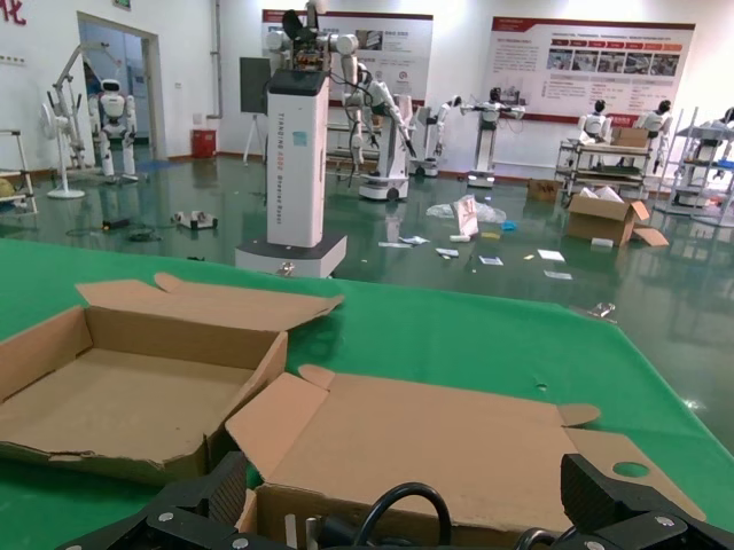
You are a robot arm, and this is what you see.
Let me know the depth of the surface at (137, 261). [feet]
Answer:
2.7
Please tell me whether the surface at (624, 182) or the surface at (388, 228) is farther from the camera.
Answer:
surface at (624, 182)
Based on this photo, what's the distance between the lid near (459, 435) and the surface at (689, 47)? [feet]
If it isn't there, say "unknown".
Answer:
23.7
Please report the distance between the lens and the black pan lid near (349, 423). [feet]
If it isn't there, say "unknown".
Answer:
unknown
